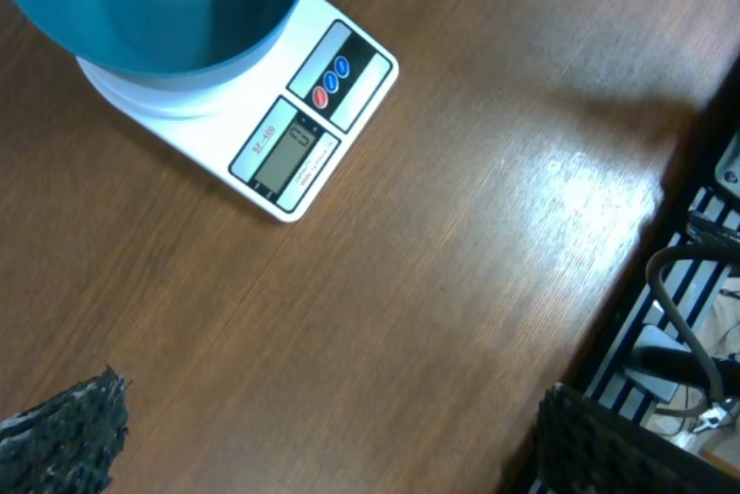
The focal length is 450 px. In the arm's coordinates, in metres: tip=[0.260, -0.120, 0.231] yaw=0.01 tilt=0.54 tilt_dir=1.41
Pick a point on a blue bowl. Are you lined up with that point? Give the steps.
Blue bowl: pixel (151, 39)
Going straight down, the gripper lands at: (303, 315)
Error right in the image ≈ -0.106 m
Error up in the image ≈ 0.184 m
Image right, in the arm's axes = (cos(yaw), sin(yaw)) = (cos(0.01), sin(0.01)) = (1.000, 0.010)
Image up, in the arm's axes = (-sin(yaw), cos(yaw)) = (-0.010, 1.000)
Move = error right · image right + error up · image up = -0.106 · (1.000, 0.010) + 0.184 · (-0.010, 1.000) = (-0.108, 0.183) m
Goal = tip + move = (0.260, -0.120) + (-0.108, 0.183) = (0.152, 0.063) m
Distance to move = √((-0.108)² + 0.183²) = 0.212 m
Lined up (within 0.02 m)? 0.212 ≥ 0.02, so no
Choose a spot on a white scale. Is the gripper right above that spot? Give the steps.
White scale: pixel (266, 122)
Going straight down, the gripper lands at: (303, 315)
Error right in the image ≈ -0.031 m
Error up in the image ≈ 0.138 m
Image right, in the arm's axes = (cos(yaw), sin(yaw)) = (cos(0.01), sin(0.01)) = (1.000, 0.010)
Image up, in the arm's axes = (-sin(yaw), cos(yaw)) = (-0.010, 1.000)
Move = error right · image right + error up · image up = -0.031 · (1.000, 0.010) + 0.138 · (-0.010, 1.000) = (-0.032, 0.138) m
Goal = tip + move = (0.260, -0.120) + (-0.032, 0.138) = (0.228, 0.018) m
Distance to move = √((-0.032)² + 0.138²) = 0.142 m
Lined up (within 0.02 m)? 0.142 ≥ 0.02, so no
